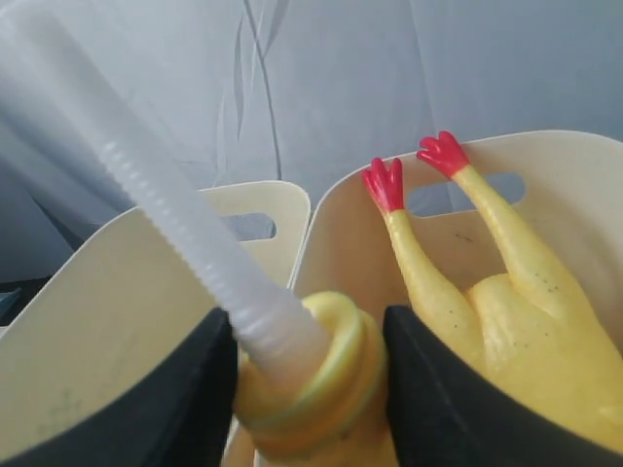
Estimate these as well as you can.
Does the white ribbed tube seen at (184, 234) lie on the left-hand or right-hand side of the gripper?
=> Left
How far is the chicken seen at (321, 398) from where the picture was taken?
=> 9.4 cm
Estimate the camera's range to the white ribbed tube seen at (184, 234).
=> 10.0 cm
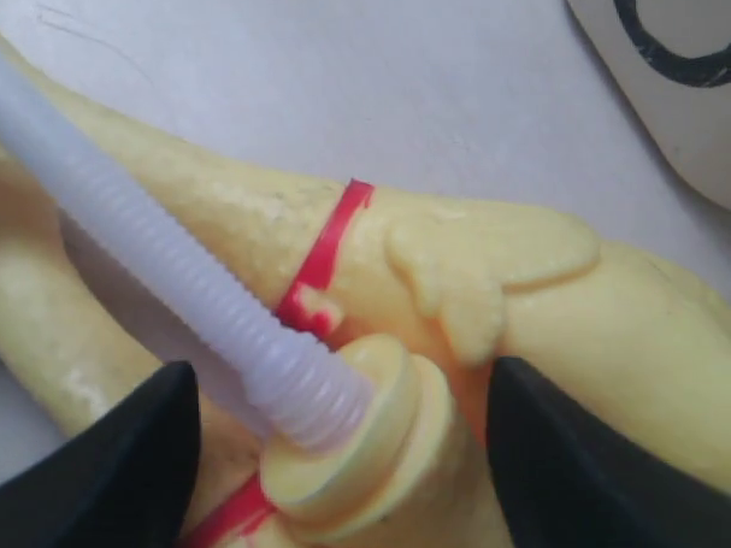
Does the rubber chicken seen at (587, 330) lie on the left-hand or right-hand side of the gripper?
=> Right
How far is the rubber chicken seen at (587, 330) from where the picture was taken?
=> 12.5 cm
